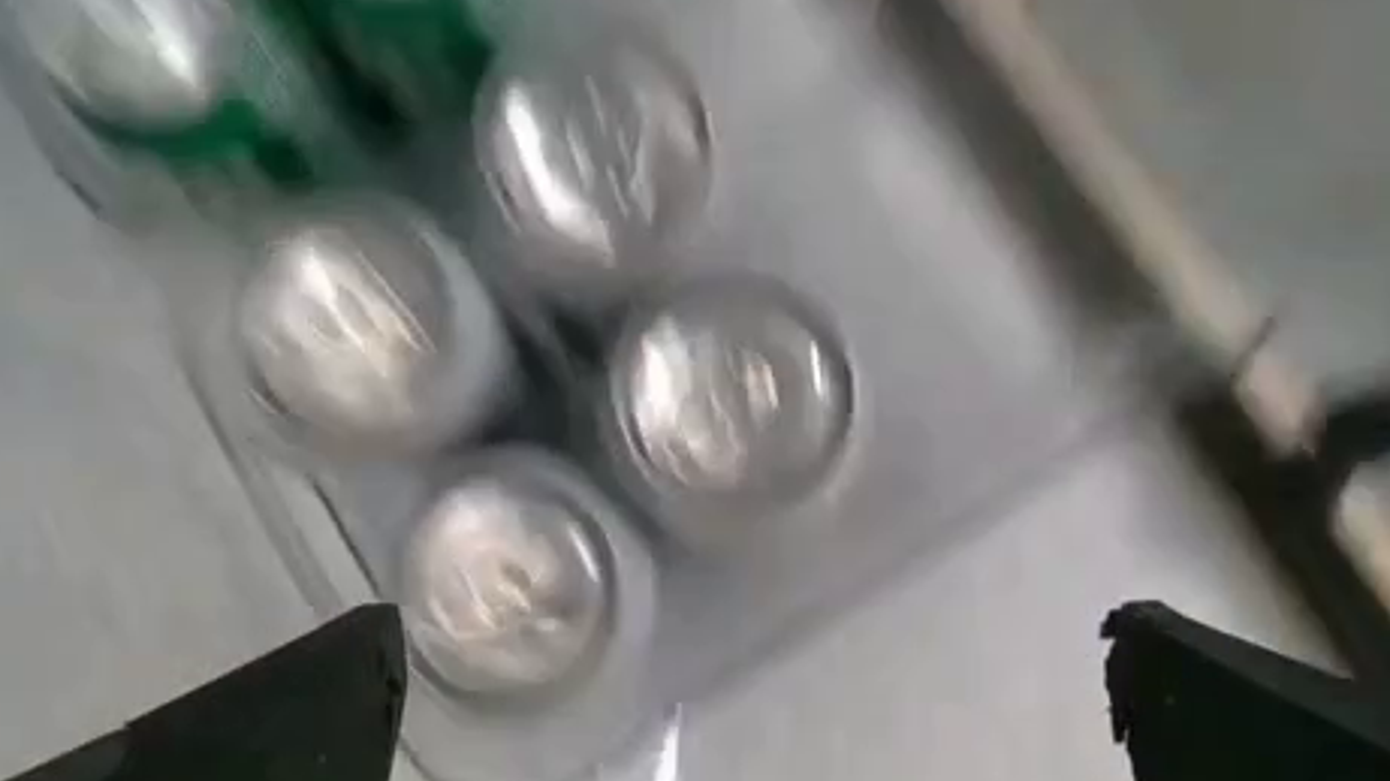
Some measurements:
What's the lid seen at (595, 131)'s width? Answer: roughly 5.1 cm
Estimate depth: the green can seen at (164, 46). Answer: 23.8 cm, roughly.
How far is the lid seen at (595, 131) from where the picture was taken? Answer: The lid seen at (595, 131) sits about 21.9 cm away.
